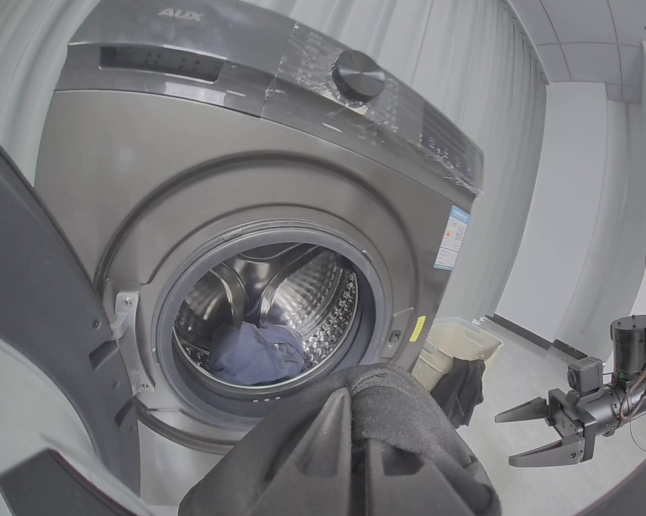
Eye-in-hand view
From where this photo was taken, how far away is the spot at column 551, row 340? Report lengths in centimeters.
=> 141.6 cm.
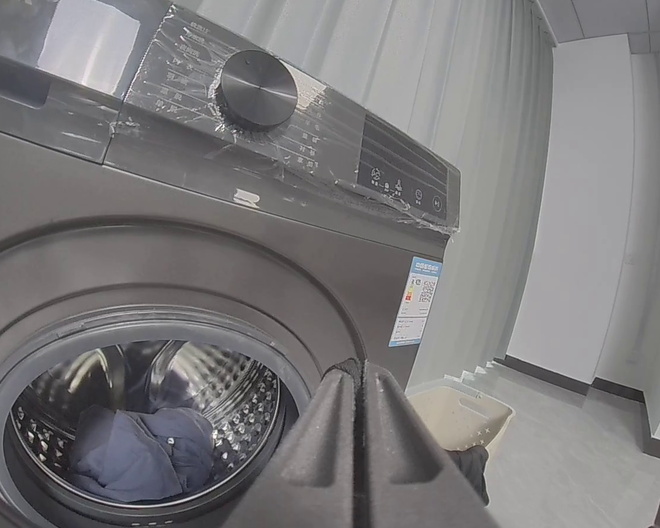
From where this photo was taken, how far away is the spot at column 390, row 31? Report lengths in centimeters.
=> 88.5 cm.
